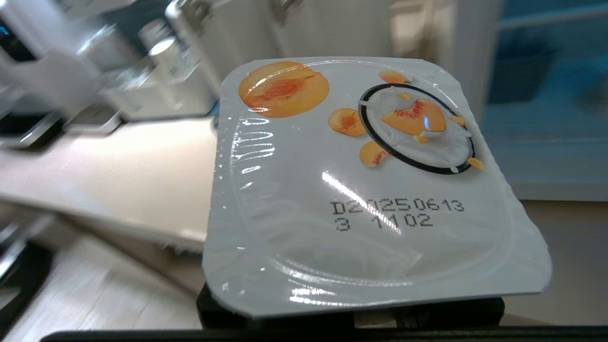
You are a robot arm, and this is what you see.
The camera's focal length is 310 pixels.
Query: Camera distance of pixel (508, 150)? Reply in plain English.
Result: The distance from the camera to pixel (508, 150) is 15.5 inches.
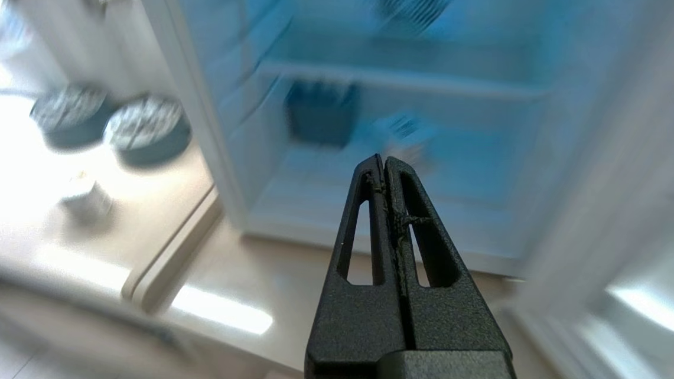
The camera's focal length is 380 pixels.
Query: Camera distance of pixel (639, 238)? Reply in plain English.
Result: The distance from the camera to pixel (639, 238) is 11.6 inches.
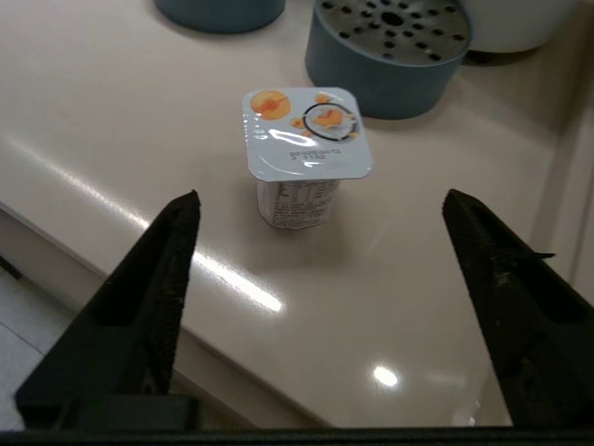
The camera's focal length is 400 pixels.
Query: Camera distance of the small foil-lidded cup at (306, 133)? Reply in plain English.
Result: The distance from the camera to the small foil-lidded cup at (306, 133) is 8.7 inches.
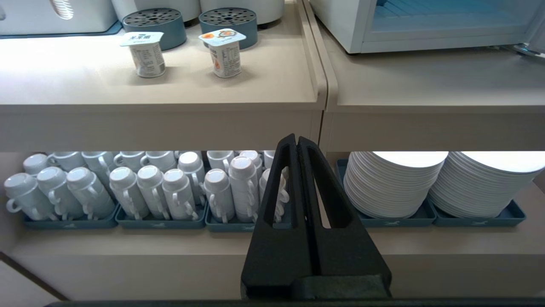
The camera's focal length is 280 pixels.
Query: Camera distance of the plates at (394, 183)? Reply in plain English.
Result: The distance from the camera to the plates at (394, 183) is 28.7 inches.
